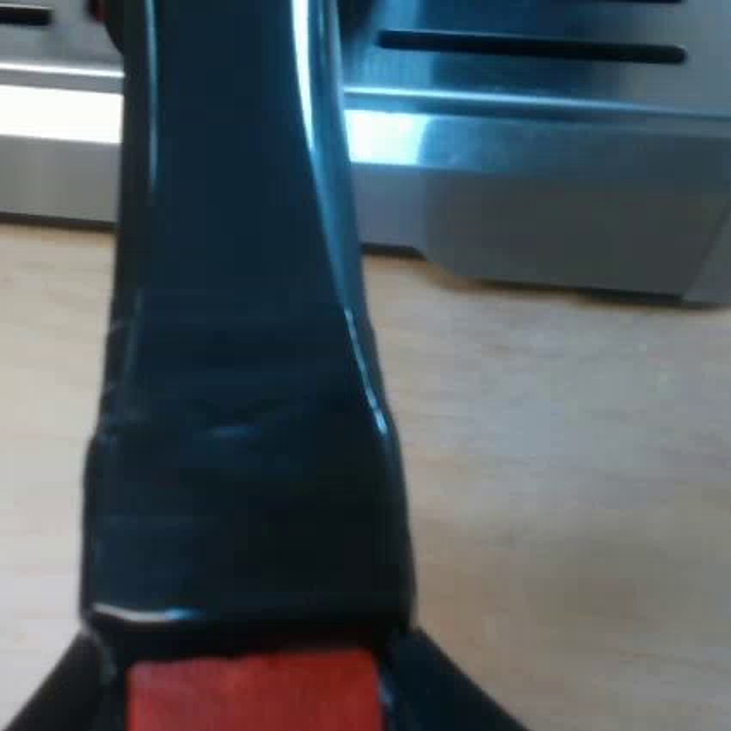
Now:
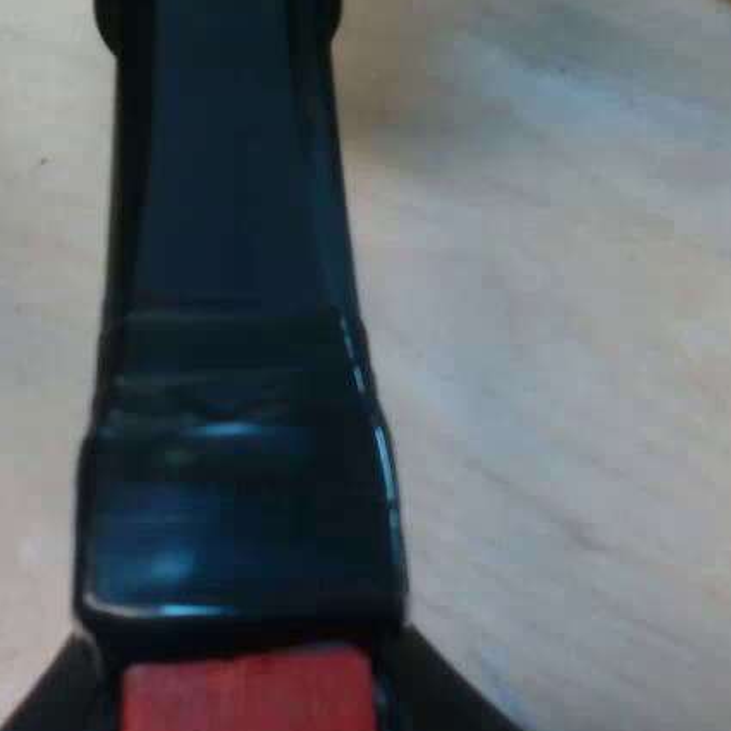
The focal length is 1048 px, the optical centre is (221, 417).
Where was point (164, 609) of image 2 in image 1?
moved
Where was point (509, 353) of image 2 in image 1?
hidden
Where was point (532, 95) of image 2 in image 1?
hidden
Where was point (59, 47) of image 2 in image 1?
out of view
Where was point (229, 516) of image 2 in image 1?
moved
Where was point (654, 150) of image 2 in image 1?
[415, 459]
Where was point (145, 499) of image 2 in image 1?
moved
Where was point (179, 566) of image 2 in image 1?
moved
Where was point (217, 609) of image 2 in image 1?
moved
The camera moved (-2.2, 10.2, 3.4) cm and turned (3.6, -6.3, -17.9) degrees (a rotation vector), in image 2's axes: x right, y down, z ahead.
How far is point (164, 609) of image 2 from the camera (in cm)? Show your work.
Same point in image 1: it moved, so can't triangulate
Depth ~ 8.1 cm
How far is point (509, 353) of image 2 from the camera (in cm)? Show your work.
Same point in image 1: hidden, so can't triangulate
Depth ~ 20.7 cm
